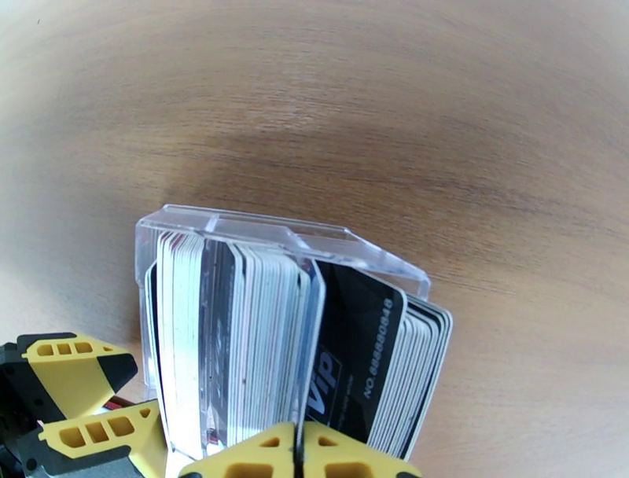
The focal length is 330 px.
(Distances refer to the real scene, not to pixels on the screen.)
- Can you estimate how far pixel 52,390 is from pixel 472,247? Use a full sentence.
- From pixel 472,247 to pixel 52,390 it is 0.219 m.
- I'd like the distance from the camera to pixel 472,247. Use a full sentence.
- As far as I can tell, pixel 472,247 is 0.141 m from the camera.
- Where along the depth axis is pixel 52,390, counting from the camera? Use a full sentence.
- Pixel 52,390 has a depth from the camera of 0.114 m.
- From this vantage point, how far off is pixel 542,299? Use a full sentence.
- In this image, the depth of pixel 542,299 is roughly 0.140 m.
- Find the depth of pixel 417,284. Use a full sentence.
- Pixel 417,284 lies at roughly 0.143 m from the camera.
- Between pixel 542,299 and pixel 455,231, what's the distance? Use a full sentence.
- Measured point to point, pixel 542,299 and pixel 455,231 are 0.065 m apart.
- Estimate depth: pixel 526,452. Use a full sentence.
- The z-distance from the camera to pixel 526,452 is 0.161 m.
